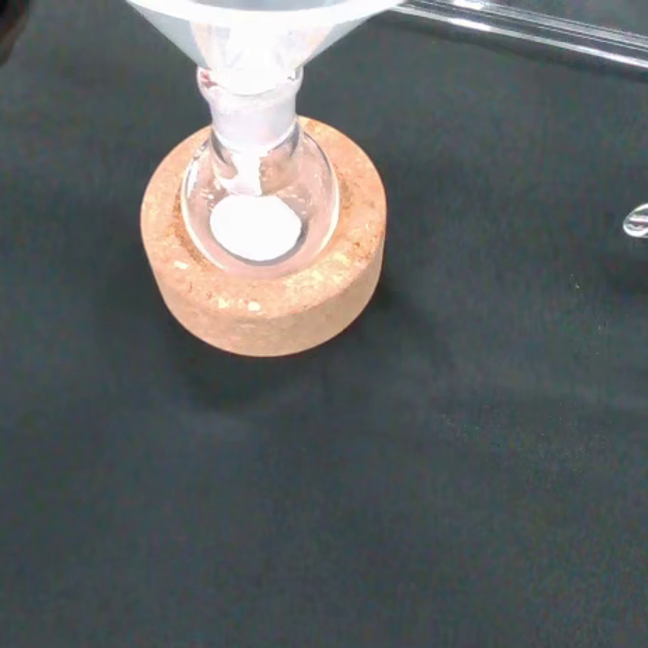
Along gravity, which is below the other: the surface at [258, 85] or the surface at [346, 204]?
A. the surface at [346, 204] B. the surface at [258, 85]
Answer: A
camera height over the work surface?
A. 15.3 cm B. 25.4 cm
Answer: B
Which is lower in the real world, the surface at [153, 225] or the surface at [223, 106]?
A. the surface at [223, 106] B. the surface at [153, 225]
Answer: B
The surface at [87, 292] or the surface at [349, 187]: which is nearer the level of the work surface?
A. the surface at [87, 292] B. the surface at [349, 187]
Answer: A
